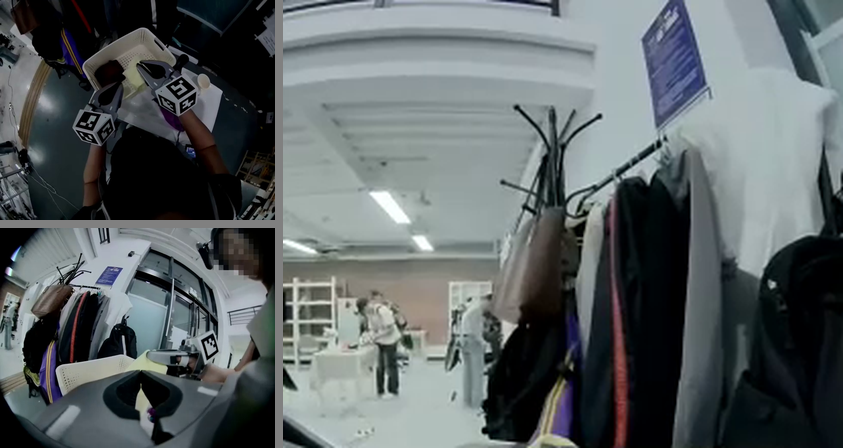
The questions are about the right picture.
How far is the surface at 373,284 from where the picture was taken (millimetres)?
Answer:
4517 millimetres
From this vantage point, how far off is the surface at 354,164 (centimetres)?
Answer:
280.4 centimetres
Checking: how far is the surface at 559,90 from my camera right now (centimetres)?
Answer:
192.1 centimetres
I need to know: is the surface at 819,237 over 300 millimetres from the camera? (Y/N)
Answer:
Y
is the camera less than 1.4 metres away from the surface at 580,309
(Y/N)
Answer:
Y
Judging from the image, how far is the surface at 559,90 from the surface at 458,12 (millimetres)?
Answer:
792 millimetres
